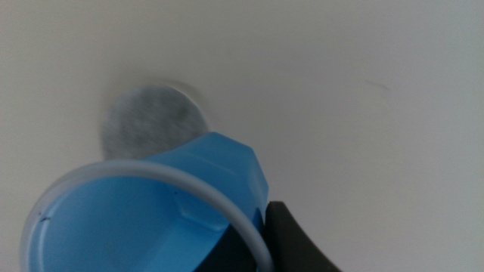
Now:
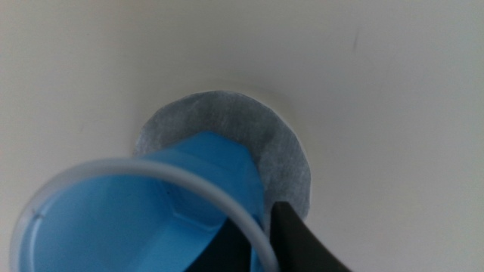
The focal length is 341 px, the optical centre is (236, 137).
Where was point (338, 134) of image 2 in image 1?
[224, 113]
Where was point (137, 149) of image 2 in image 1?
[104, 130]
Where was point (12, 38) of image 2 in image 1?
[24, 62]
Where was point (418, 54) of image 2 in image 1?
[263, 66]
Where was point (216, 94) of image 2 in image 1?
[152, 92]
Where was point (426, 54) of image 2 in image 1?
[267, 65]
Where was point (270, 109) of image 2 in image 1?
[183, 99]
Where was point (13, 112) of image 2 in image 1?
[23, 111]
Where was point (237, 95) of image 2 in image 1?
[164, 92]
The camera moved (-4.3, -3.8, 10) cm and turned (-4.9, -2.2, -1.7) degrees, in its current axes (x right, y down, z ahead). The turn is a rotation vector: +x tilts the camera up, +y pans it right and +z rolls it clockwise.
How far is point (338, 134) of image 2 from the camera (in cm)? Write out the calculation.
Same point in image 1: (224, 113)
Lens distortion: small
With the camera's turn undone = (224, 113) rotated by (4.9, 2.2, 1.7) degrees = (238, 83)
Shift in x = 238 − 338 = -100 px
Pixels from centre = 238 − 236 = 2 px
Depth = (focal length × move right − pixels from centre × move ahead) / shift = (341 × (-4.3) − 2 × 10) / (-100) = (-1466.3 − 20) / (-100) = -1486.3 / (-100) = 14.9 cm
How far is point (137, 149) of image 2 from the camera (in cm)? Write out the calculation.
Same point in image 1: (104, 130)
Lens distortion: small
With the camera's turn undone = (104, 130) rotated by (4.9, 2.2, 1.7) degrees = (119, 97)
Shift in y = 97 − 149 = -52 px
Pixels from centre = 97 − 137 = -40 px
Depth = (focal length × move down − pixels from centre × move ahead) / shift = (341 × (-3.8) − (-40) × 10) / (-52) = (-1295.8 − (-400)) / (-52) = -895.8 / (-52) = 17.2 cm
